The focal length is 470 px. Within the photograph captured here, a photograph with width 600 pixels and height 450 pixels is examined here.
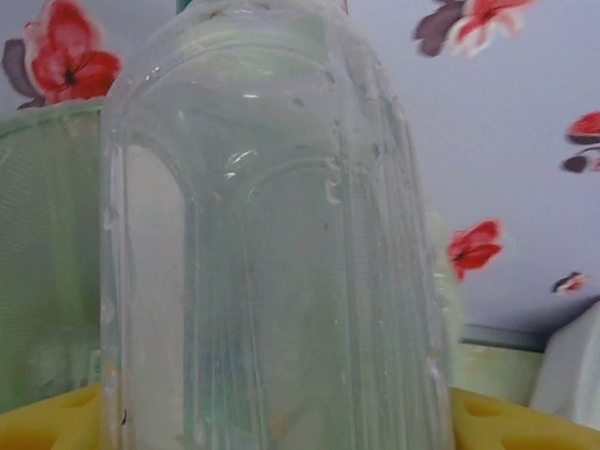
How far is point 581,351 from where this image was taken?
0.524 meters

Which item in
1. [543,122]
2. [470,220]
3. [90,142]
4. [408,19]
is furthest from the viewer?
[470,220]

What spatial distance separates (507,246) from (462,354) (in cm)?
15.1

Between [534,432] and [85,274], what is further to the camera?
[85,274]

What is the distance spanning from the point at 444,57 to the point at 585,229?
274 mm

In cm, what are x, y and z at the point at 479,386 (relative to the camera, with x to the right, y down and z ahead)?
(21.1, 19.1, 55.2)

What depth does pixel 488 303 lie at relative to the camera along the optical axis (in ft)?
1.952

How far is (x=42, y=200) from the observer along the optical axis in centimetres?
26.9

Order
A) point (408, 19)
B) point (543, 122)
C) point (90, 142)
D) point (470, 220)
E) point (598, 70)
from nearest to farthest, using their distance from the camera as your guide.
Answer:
1. point (90, 142)
2. point (408, 19)
3. point (598, 70)
4. point (543, 122)
5. point (470, 220)

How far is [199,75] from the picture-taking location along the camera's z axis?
9.8cm

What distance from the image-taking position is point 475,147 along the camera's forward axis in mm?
412

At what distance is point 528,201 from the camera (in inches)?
18.28

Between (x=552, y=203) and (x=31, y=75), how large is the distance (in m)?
0.477

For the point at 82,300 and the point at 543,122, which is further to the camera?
the point at 543,122

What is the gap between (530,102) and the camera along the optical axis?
380 mm

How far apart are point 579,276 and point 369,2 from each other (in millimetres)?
426

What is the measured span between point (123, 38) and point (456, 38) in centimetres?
23.7

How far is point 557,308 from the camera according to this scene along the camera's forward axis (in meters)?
0.605

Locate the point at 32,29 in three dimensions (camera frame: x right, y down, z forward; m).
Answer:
(-0.187, -0.137, 0.316)

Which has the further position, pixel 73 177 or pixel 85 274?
pixel 85 274

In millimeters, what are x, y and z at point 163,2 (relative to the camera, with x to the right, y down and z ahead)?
(-91, -149, 308)

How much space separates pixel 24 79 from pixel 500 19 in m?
0.352

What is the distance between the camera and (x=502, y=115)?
1.275 ft
